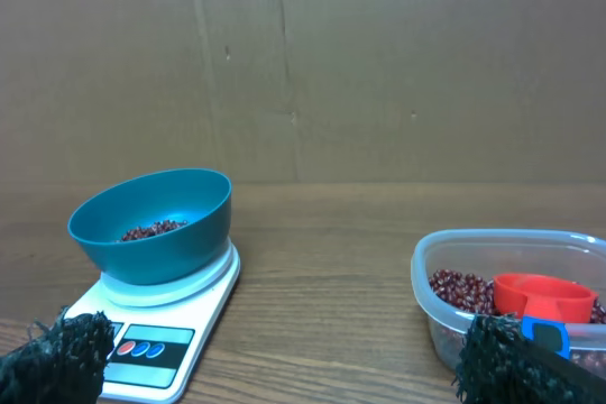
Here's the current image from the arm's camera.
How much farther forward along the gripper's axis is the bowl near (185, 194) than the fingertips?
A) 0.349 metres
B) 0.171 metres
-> A
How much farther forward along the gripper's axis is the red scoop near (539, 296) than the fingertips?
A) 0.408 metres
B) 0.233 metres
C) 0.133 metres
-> C
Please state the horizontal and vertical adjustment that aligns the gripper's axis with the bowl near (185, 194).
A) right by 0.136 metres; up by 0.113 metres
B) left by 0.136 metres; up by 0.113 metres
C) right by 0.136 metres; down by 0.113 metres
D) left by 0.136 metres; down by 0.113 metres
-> D
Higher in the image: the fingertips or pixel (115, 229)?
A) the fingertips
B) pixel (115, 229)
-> B
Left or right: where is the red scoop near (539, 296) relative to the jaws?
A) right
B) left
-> A
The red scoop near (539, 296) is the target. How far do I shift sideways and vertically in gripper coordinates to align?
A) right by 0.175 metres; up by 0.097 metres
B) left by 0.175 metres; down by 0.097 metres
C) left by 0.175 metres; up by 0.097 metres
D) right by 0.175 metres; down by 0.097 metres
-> D
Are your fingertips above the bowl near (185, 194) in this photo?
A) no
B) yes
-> A
